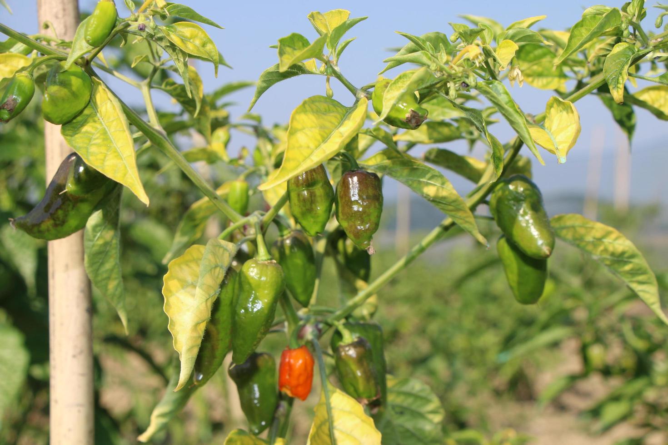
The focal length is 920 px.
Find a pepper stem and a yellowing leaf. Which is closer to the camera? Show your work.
Pepper stem: at (261, 244), depth ≈ 42.4 cm
Yellowing leaf: at (196, 301), depth ≈ 37.9 cm
Comparison: 37.9 < 42.4
Answer: yellowing leaf
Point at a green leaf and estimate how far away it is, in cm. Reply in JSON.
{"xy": [106, 254], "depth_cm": 45.0}
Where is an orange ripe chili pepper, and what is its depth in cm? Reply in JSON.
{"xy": [296, 372], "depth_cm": 45.7}
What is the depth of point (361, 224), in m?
0.41
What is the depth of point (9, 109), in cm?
38.4
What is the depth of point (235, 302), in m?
0.42
